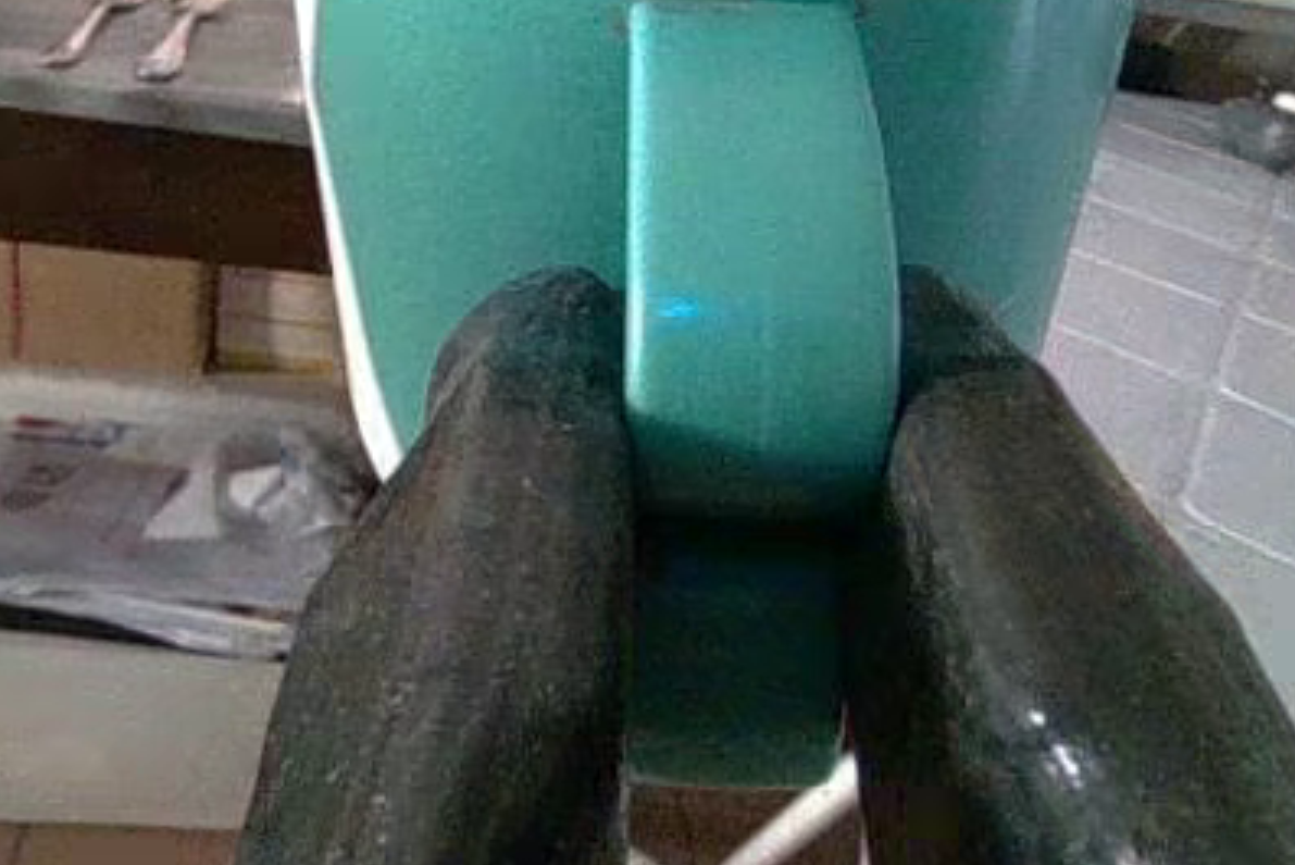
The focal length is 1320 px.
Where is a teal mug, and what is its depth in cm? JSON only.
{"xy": [745, 4], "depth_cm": 8.6}
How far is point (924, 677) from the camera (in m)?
0.062
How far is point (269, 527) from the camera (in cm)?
105.2
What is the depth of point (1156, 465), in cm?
42.4
